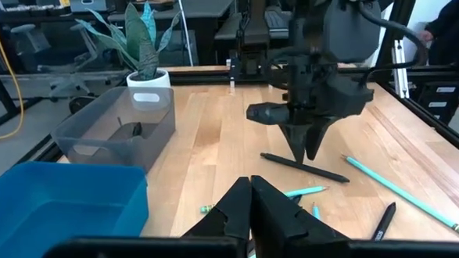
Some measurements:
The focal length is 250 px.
1. After going 29 cm forward, am I still short of the pencil at (451, 223)? Format: JSON
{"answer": false}
2. how far left right up down to get on the pencil at (451, 223)
In cm, please. Format: JSON Use signs: + is right and up.
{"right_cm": 26.7, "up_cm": -14.4}
3. What's the left-right, up-down, front-back correction to get the jaws on the black pen at (381, 229), in cm? Format: JSON Use signs: + is right and up and forward.
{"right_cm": 17.7, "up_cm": -14.6, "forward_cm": 15.3}
